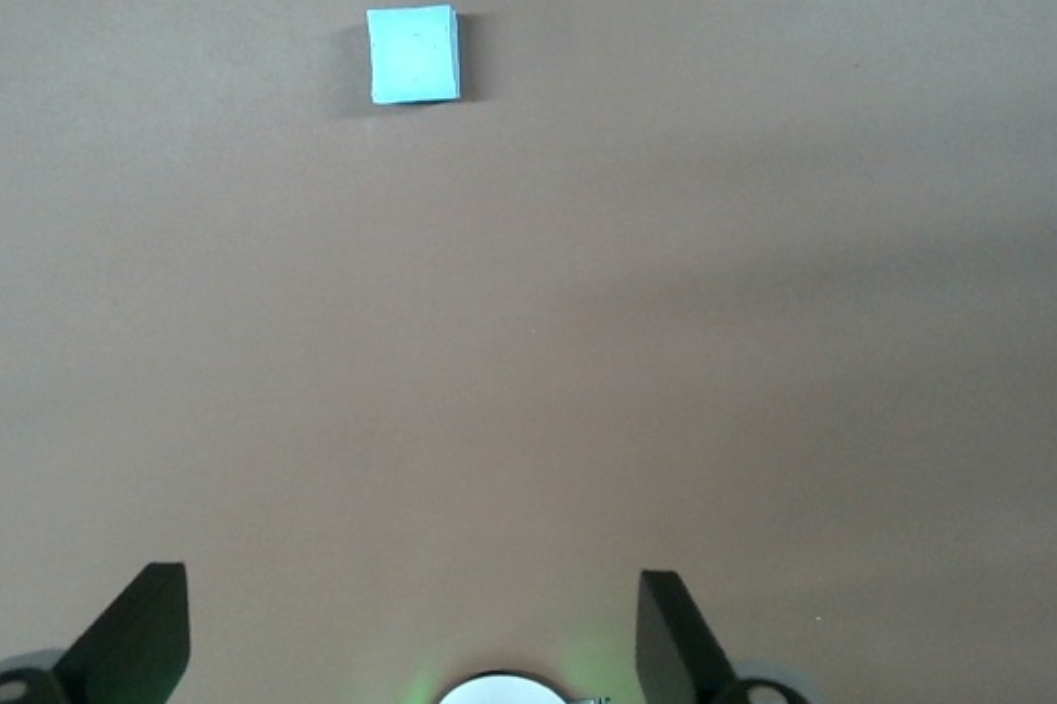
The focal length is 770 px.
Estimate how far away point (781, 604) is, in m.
0.70
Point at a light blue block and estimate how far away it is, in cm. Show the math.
Position in the image: (415, 56)
Endpoints: (412, 8), (418, 102)
Size in pixels = sqrt((418 - 412)^2 + (102 - 8)^2) = 94 px
Real size ≈ 6.2 cm
Depth = focal length * real size / size in pixels = 770 * 6.2 / 94 = 50.8 cm
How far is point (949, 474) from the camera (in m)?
0.66
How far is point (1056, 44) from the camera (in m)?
0.56
